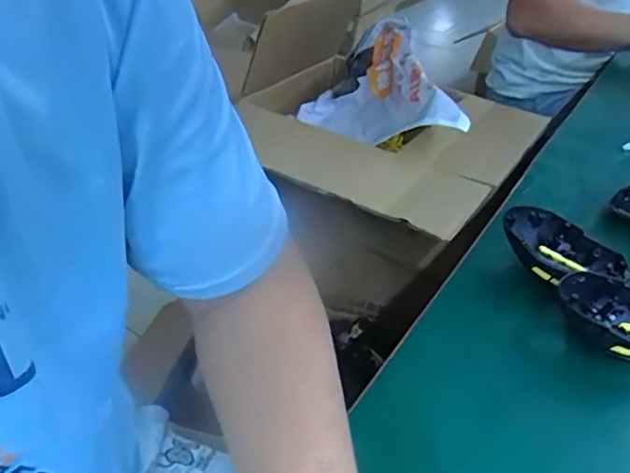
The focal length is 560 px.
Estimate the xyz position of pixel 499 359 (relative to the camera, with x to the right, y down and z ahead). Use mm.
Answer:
(154, 102, 469)

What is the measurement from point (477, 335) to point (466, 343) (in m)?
0.01

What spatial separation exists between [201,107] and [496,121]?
95.2 cm

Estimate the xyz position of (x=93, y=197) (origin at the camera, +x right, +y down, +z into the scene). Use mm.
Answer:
(-105, -18, 266)

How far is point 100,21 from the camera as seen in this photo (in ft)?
0.80

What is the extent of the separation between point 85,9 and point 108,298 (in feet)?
0.47

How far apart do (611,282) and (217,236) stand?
33.4 centimetres

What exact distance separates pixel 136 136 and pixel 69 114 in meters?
0.04

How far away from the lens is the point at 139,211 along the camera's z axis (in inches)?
11.52

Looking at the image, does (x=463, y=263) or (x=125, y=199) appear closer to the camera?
(x=125, y=199)

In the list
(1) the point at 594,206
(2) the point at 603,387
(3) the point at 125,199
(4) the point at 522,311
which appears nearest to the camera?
(3) the point at 125,199

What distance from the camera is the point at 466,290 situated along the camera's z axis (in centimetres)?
51.9

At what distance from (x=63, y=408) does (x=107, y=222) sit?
9.8 cm

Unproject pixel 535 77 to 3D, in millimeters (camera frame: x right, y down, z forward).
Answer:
(489, -354, 1250)

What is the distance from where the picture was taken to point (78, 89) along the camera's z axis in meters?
0.24

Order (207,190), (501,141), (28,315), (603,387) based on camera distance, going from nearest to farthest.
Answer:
(28,315) < (207,190) < (603,387) < (501,141)

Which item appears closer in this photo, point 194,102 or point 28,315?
point 28,315

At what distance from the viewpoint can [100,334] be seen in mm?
301

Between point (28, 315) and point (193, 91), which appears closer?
point (28, 315)

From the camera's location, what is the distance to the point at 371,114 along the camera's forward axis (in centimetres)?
101.9

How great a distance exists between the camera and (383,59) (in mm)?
1035

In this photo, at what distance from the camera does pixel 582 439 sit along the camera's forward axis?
400 mm

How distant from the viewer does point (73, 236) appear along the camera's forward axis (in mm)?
265
